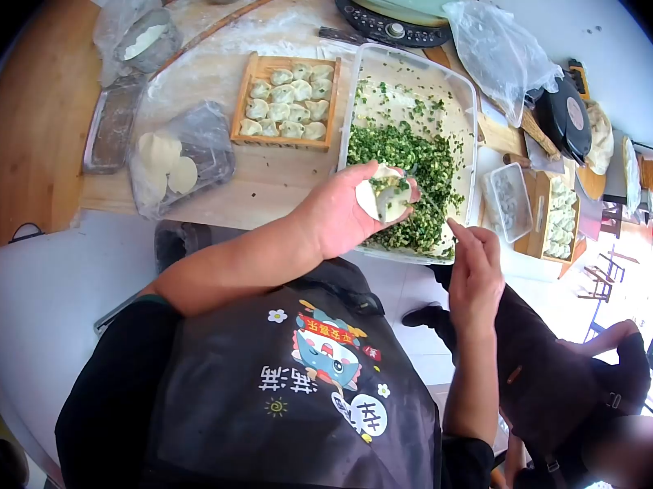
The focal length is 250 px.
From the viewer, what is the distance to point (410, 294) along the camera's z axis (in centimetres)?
133.7

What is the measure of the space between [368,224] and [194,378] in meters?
0.250

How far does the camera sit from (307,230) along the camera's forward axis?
10.09 inches

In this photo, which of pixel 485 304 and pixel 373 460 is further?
pixel 485 304

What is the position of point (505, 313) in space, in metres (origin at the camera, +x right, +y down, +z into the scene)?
(0.609, 0.229, 0.670)

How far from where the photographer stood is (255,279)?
25.8 cm

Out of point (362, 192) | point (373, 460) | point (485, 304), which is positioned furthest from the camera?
point (362, 192)

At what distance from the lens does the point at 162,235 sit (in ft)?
3.151

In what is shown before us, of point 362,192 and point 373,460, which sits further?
point 362,192

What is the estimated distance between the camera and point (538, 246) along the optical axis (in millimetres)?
419

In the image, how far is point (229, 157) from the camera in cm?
44.2

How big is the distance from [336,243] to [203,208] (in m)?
0.328

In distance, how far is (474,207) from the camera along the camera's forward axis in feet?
1.583

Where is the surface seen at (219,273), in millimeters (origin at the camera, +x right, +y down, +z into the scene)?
(-116, 31, 253)

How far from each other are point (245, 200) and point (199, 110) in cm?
21.2

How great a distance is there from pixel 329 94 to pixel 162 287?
42.1 cm

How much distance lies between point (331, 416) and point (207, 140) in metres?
0.483

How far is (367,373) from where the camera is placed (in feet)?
0.721

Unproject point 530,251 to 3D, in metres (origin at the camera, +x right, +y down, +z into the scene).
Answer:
(0.478, 0.009, 0.446)

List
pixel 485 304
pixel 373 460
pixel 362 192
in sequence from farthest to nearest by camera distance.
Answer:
1. pixel 362 192
2. pixel 485 304
3. pixel 373 460

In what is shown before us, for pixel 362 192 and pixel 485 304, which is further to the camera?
pixel 362 192

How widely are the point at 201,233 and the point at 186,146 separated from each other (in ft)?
2.186

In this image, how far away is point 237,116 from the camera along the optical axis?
392 mm
